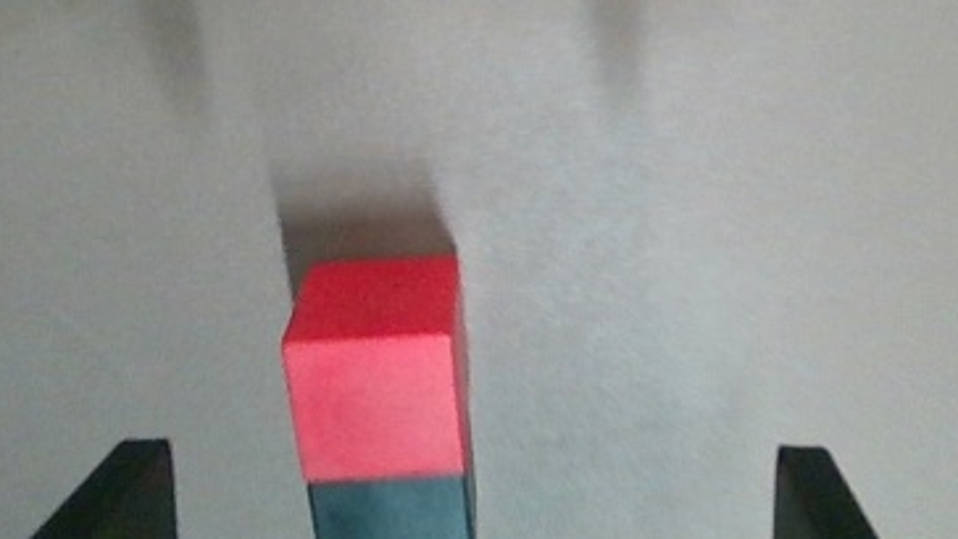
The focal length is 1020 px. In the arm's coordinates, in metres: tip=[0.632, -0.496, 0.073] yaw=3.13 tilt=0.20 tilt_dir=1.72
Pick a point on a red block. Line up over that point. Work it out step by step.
Red block: at (372, 343)
Where the gripper would land: (485, 336)
Gap right in the image ≈ -0.018 m
Gap up in the image ≈ 0.022 m
Image right, in the arm's axes = (cos(yaw), sin(yaw)) = (cos(3.13), sin(3.13)) = (-1.000, 0.012)
Image up, in the arm's axes = (-sin(yaw), cos(yaw)) = (-0.012, -1.000)
Move = gap right · image right + gap up · image up = -0.018 · (-1.000, 0.012) + 0.022 · (-0.012, -1.000) = (0.018, -0.022) m
Target = tip + move = (0.632, -0.496) + (0.018, -0.022) = (0.650, -0.518) m
Length of the move = √(0.018² + (-0.022)²) = 0.028 m
Already lined up (within 0.02 m)? 0.028 ≥ 0.02, so no
